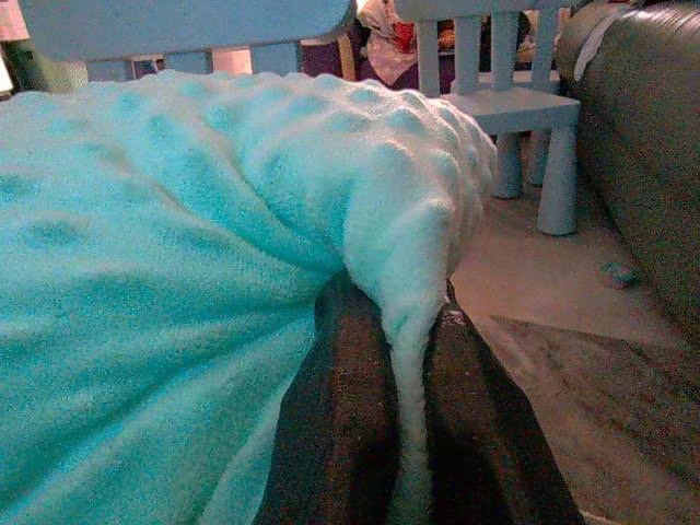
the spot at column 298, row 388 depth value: 69 mm
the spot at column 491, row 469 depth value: 58 mm
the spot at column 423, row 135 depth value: 108 mm
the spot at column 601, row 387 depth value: 637 mm
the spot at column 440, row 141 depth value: 112 mm
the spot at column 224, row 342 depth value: 94 mm
